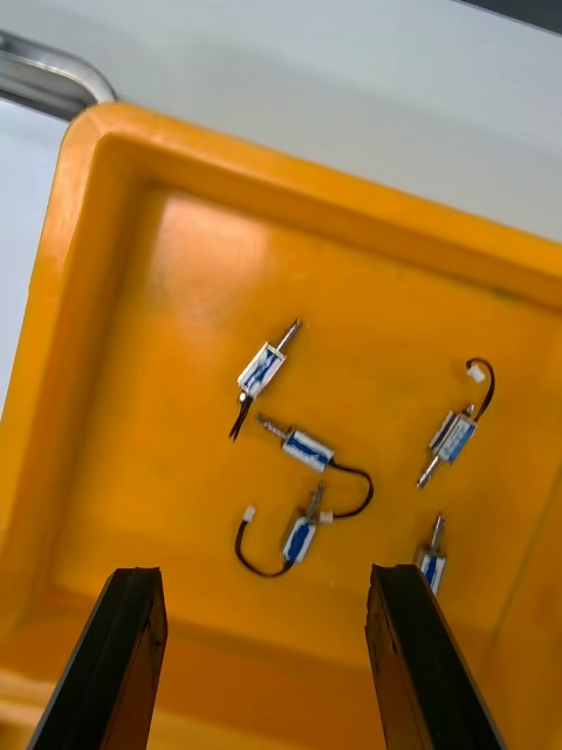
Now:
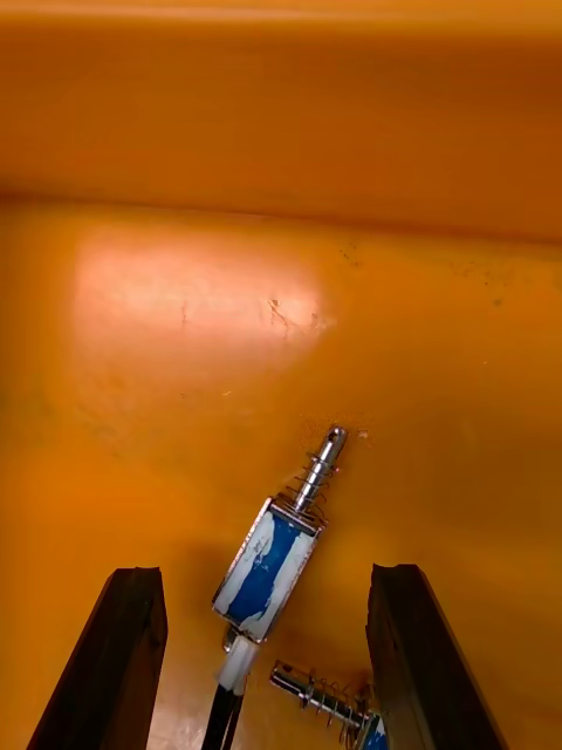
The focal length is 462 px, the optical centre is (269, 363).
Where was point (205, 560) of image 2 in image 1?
[231, 369]
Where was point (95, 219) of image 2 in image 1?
[202, 204]
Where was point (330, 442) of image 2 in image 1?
[295, 324]
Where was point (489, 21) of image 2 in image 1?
[366, 210]
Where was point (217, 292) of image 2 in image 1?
[255, 251]
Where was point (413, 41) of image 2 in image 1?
[346, 208]
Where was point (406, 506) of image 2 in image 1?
[321, 357]
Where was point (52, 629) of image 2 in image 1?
[154, 392]
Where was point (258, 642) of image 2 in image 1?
[253, 399]
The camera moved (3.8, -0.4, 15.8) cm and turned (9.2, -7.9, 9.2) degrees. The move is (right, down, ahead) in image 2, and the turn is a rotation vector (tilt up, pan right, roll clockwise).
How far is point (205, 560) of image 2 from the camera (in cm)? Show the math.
Same point in image 1: (231, 369)
Lens distortion: small
With the camera's turn undone = (231, 369) rotated by (-9.2, 7.9, -9.2) degrees = (302, 445)
Shift in y = 445 − 560 = -115 px
Pixels from centre = 445 − 363 = 82 px
Depth = (focal length × move down − pixels from centre × move ahead) / shift = (462 × (-0.4) − 82 × 15.8) / (-115) = (-184.8 − 1295.6) / (-115) = -1480.4 / (-115) = 12.9 cm
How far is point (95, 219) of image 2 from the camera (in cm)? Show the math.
Same point in image 1: (202, 204)
Lens distortion: small
With the camera's turn undone = (202, 204) rotated by (-9.2, 7.9, -9.2) degrees = (250, 292)
Shift in x = 250 − 95 = 155 px
Pixels from centre = 250 − 269 = -19 px
Depth = (focal length × move right − pixels from centre × move ahead) / shift = (462 × 3.8 − (-19) × 15.8) / 155 = (1755.6 − (-300.2)) / 155 = 2055.8 / 155 = 13.3 cm
